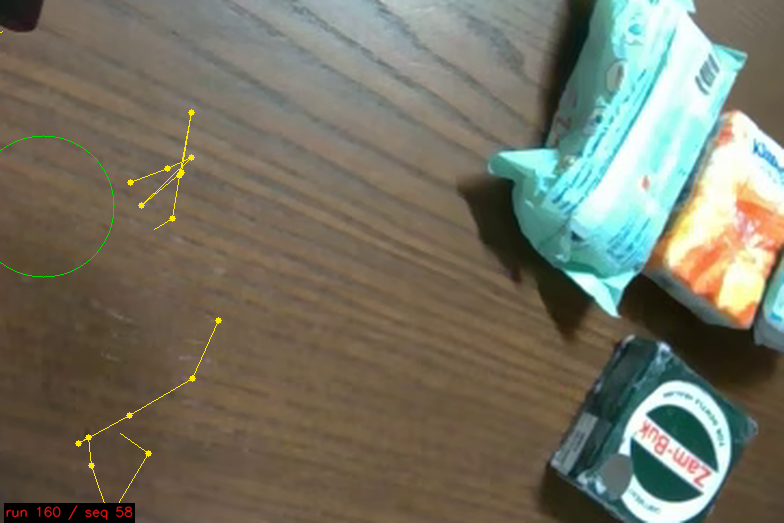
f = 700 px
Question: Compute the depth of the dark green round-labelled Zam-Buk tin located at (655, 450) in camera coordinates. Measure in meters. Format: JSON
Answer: {"result_m": 0.268}

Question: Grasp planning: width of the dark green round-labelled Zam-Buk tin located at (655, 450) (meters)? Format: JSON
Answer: {"result_m": 0.066}

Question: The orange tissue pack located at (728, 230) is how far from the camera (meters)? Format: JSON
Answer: {"result_m": 0.272}

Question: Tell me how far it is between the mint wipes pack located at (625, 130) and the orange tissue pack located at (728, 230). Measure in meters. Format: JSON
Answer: {"result_m": 0.065}

